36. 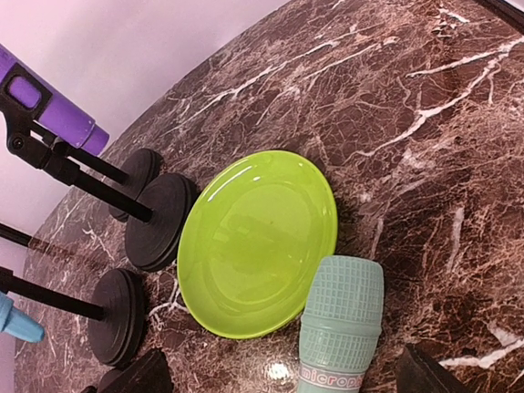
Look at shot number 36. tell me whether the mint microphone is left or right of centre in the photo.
Right

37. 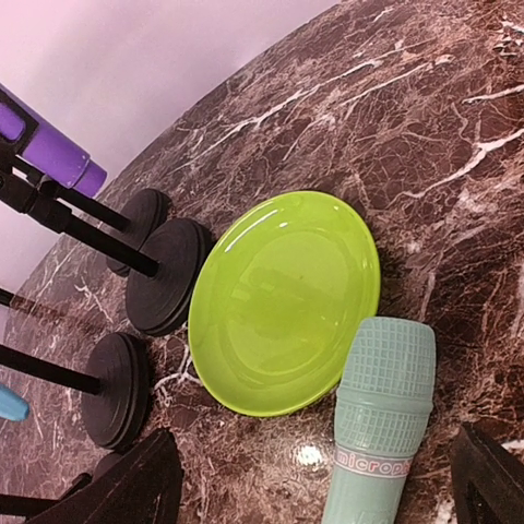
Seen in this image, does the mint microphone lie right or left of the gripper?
Right

